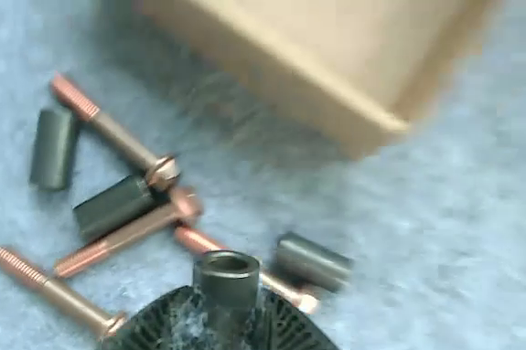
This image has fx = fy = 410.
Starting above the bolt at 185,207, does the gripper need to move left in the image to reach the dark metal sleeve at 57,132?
yes

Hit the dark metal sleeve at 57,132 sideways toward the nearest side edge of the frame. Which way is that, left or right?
left

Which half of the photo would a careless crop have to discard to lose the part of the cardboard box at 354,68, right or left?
right

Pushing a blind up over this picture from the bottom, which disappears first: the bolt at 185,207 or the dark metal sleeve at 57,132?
the bolt

